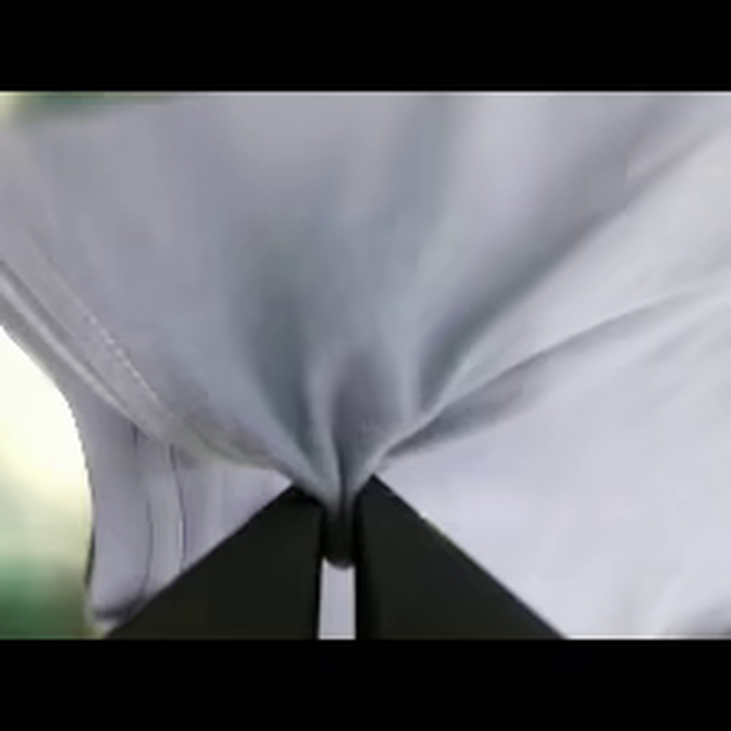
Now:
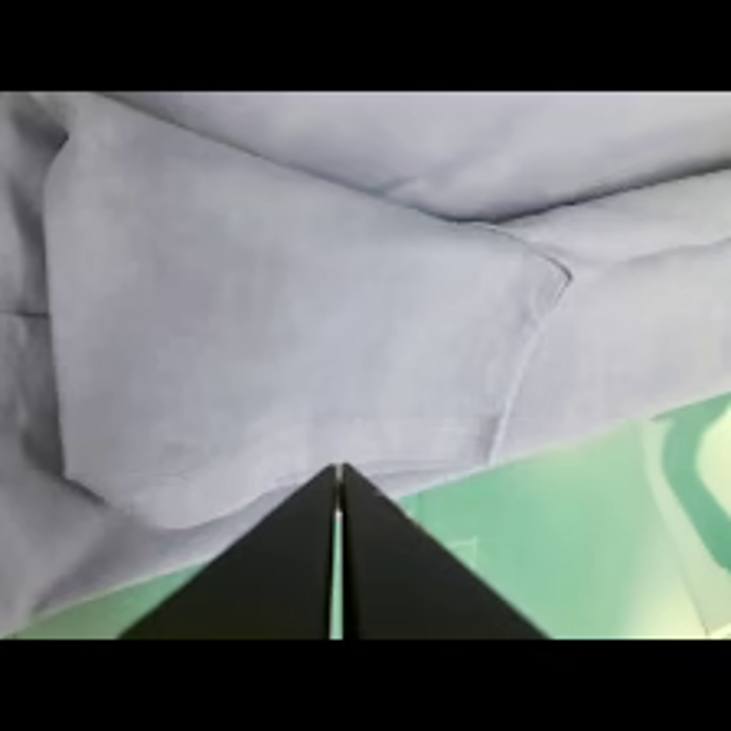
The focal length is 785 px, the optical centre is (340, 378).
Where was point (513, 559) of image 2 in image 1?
out of view
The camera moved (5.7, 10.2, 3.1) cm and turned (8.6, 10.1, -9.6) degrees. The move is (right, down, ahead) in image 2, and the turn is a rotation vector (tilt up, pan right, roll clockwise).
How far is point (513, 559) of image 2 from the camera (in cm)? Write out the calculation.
Match in image 1: out of view, so can't triangulate
Depth by eye ~ 39.6 cm
